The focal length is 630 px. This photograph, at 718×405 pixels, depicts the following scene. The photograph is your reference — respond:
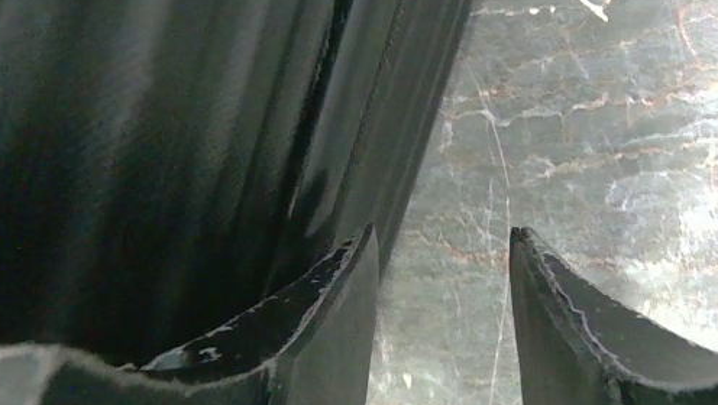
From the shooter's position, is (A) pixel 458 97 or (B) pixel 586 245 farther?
(A) pixel 458 97

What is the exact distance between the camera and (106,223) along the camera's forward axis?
0.110 m

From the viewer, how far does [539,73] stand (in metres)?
0.234

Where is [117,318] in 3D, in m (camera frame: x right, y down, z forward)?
(-0.041, 0.020, 0.116)

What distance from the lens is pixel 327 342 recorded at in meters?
0.090

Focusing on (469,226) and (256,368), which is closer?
(256,368)

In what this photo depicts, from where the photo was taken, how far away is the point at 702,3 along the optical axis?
8.39 inches

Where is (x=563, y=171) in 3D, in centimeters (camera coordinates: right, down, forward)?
(7.7, -1.2, 22.8)

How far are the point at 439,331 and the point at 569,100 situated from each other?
102 mm

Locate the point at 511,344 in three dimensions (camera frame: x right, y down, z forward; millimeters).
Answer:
(57, 53, 230)

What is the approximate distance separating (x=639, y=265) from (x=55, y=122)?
19.0 centimetres

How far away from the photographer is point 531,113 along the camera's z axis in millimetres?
233

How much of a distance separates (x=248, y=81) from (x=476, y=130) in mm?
131

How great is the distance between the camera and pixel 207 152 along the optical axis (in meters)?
0.125

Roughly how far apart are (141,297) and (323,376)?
47 millimetres

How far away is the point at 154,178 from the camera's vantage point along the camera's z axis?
0.378ft

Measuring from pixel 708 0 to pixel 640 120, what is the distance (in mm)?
52

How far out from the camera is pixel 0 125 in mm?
95

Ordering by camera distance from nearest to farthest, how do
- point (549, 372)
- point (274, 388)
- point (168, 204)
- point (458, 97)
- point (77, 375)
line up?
point (77, 375)
point (274, 388)
point (549, 372)
point (168, 204)
point (458, 97)

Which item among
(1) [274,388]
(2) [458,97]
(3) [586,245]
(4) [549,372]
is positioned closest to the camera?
(1) [274,388]

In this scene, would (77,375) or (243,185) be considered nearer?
(77,375)

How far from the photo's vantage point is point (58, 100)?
99 mm
